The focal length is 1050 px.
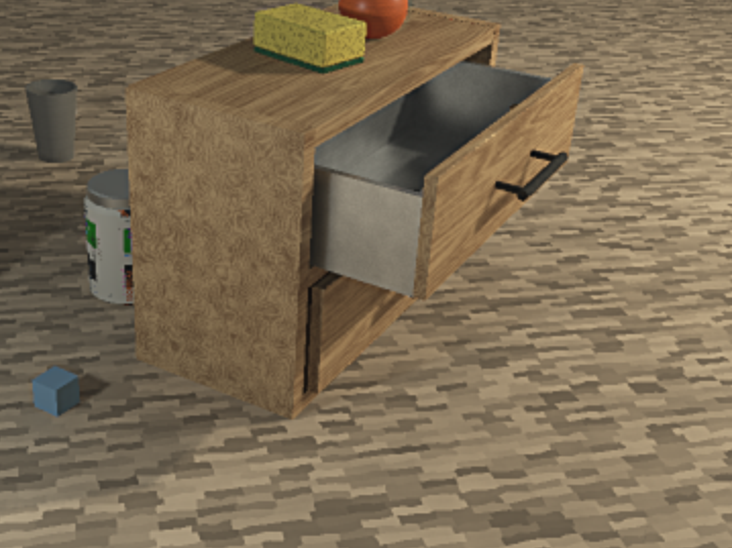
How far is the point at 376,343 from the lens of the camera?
1.122m

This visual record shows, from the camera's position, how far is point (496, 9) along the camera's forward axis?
96.03 inches

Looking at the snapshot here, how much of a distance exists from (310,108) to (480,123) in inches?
14.31

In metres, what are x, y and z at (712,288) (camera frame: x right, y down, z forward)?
(0.419, 0.017, 1.285)

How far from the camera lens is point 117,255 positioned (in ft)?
3.664

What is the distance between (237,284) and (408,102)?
0.386m

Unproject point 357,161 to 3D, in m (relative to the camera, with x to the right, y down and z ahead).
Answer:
(-0.010, -0.124, 1.151)

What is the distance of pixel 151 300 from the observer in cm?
101.8

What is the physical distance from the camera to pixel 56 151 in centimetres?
147.6

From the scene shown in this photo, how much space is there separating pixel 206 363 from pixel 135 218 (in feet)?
0.514

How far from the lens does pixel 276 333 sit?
95.7 centimetres

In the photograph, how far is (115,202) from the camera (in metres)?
1.091

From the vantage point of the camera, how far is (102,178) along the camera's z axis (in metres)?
1.130

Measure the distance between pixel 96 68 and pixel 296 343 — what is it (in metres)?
1.106

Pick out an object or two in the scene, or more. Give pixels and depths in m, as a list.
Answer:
- cup [54, 119]: 1.448 m
- sponge [308, 37]: 0.991 m
- block [56, 392]: 0.956 m
